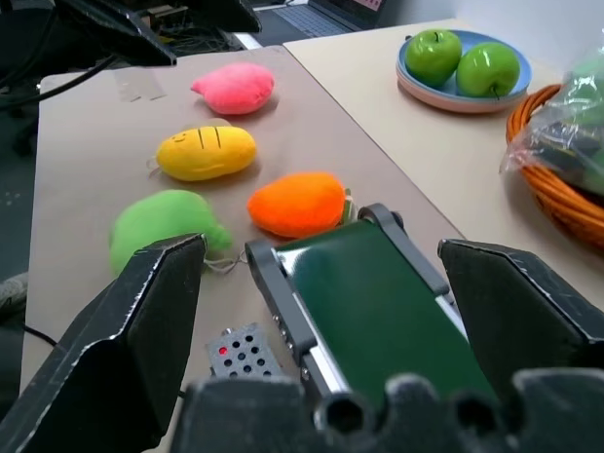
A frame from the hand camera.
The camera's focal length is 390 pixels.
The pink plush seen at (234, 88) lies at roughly 48.0 centimeters from the camera.
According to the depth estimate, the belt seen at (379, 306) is 23.9 centimeters from the camera.
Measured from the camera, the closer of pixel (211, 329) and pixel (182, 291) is pixel (182, 291).
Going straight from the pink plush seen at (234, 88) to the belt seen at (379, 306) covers 35.4 centimeters.
